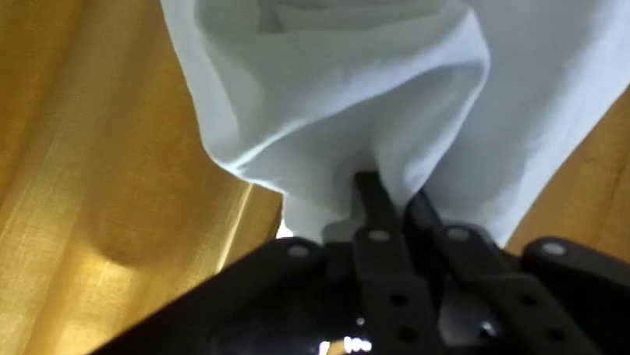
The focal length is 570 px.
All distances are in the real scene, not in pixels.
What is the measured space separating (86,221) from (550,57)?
94.5 cm

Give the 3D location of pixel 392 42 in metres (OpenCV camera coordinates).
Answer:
(0.019, -0.033, 0.141)

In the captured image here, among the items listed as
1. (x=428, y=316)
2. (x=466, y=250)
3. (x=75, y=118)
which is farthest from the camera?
(x=75, y=118)

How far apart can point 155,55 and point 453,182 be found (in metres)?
0.963

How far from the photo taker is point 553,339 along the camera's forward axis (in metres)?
0.092

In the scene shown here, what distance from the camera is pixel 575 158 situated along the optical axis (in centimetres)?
129.3

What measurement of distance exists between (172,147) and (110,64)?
0.190 meters

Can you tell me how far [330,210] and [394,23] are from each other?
5.7 centimetres

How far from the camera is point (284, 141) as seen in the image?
15.7 cm

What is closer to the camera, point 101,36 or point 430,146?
point 430,146

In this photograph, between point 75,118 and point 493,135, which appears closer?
point 493,135

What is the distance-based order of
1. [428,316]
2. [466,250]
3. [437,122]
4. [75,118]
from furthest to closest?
1. [75,118]
2. [437,122]
3. [466,250]
4. [428,316]

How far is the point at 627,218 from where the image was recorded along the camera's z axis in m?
1.258

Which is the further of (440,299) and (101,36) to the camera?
(101,36)

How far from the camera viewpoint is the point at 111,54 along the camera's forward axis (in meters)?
1.006

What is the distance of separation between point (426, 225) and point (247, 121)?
2.12 inches

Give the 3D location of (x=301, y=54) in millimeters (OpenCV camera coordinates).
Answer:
(-4, -32, 145)

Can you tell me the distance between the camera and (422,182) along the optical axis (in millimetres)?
156

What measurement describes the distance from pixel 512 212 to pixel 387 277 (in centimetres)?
7.1

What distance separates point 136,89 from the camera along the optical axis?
1022 mm

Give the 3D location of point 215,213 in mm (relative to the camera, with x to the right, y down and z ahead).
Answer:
(-190, 68, 1082)

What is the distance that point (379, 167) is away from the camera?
0.158 meters

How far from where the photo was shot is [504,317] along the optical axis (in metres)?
0.097
